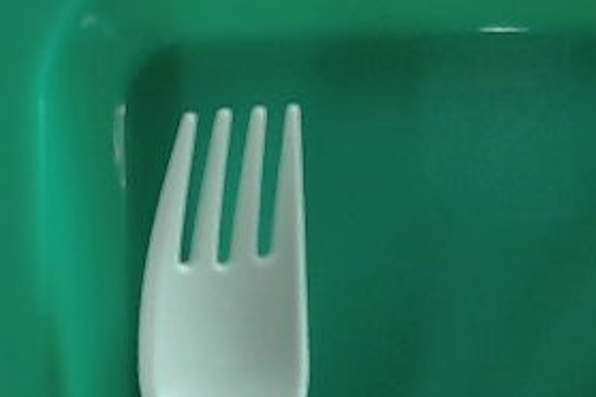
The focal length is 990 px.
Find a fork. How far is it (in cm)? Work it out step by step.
Position in the image: (227, 336)
Edges: (139, 369), (308, 369)
Apparent size = 308 - 139 = 169 px
Physical size ≈ 2.5 cm
Depth = focal length * physical size / apparent size = 990 * 2.5 / 169 = 14.6 cm
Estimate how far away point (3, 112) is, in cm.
14.7
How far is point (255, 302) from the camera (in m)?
0.148
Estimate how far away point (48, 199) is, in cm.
14.9
